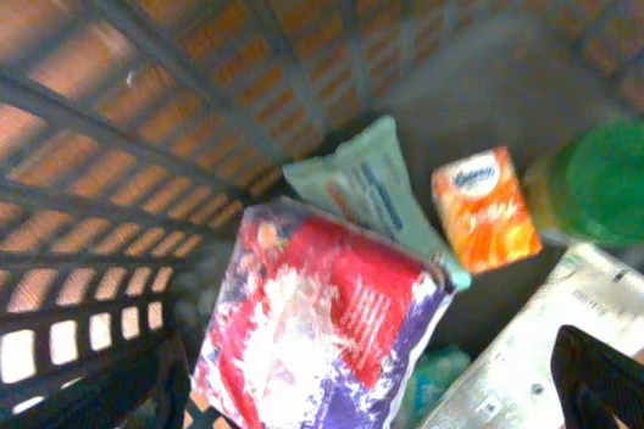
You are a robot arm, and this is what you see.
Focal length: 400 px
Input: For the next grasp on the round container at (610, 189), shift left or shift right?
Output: right
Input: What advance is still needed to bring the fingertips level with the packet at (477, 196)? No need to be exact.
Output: 17 cm
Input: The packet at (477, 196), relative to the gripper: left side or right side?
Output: right
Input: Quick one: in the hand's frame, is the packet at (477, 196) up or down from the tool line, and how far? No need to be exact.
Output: 4 cm down
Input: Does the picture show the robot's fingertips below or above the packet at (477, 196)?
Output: below
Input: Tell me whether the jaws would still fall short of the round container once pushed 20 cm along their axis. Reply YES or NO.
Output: NO
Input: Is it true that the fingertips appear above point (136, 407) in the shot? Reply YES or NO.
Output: YES
